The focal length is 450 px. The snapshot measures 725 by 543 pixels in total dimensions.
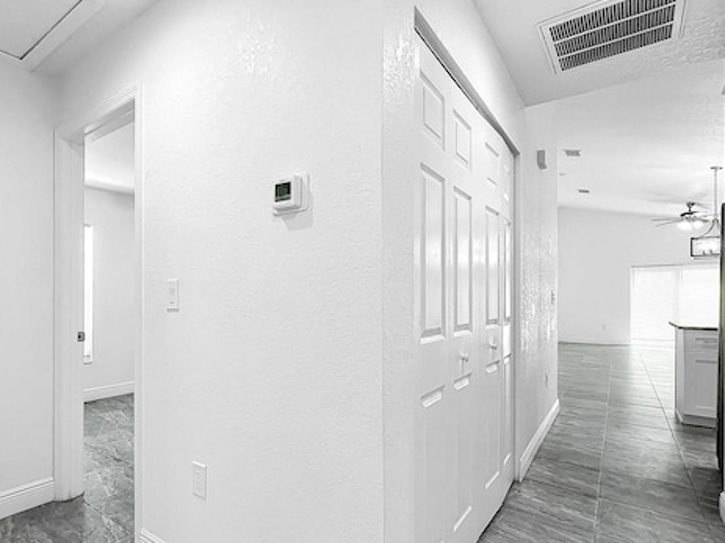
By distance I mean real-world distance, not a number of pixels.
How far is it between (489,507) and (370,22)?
2.23 metres

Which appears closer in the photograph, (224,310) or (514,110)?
(224,310)

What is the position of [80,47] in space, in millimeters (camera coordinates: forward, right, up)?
(2217, -1456, 1149)

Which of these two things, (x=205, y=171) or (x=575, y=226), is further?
(x=575, y=226)

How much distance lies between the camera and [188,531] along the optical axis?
1658mm

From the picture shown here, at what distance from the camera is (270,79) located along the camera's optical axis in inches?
59.7

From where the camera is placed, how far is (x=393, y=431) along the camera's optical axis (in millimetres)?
1276

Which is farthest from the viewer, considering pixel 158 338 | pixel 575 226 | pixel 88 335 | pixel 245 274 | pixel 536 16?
pixel 575 226

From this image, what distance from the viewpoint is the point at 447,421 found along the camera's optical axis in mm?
1750

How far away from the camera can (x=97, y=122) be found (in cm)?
223

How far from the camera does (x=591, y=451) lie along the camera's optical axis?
3490mm

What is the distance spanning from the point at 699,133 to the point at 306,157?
5144mm

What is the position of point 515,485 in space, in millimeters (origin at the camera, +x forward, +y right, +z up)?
(2826, 939, -1340)

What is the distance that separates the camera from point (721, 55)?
104 inches

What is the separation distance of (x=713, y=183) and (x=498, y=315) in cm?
658

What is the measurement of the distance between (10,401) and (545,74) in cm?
353

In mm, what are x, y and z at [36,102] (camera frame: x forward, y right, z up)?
(2413, -1859, 961)

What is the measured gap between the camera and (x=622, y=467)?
3199 mm

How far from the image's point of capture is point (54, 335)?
95.8 inches

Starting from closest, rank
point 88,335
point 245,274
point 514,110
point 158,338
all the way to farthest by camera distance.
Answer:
point 245,274 < point 158,338 < point 514,110 < point 88,335

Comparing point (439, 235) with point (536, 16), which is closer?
point (439, 235)

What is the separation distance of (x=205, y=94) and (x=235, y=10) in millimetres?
312

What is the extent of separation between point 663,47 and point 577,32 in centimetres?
55
